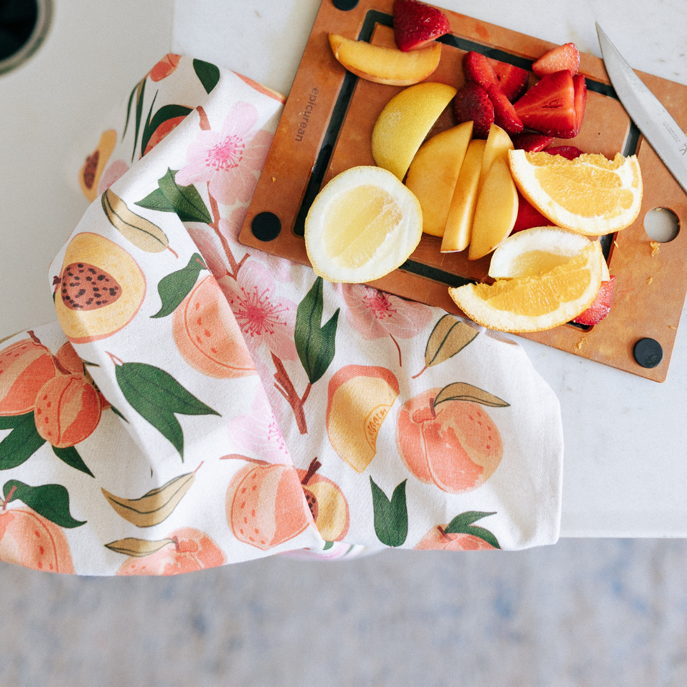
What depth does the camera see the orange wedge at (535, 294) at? 35.7 centimetres.
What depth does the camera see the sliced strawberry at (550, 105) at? 36.2 centimetres.
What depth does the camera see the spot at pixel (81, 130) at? 43.7 centimetres.
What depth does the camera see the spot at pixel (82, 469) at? 35.5 centimetres.
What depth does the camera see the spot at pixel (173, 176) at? 36.6 centimetres.
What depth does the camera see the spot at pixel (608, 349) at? 38.4 centimetres.
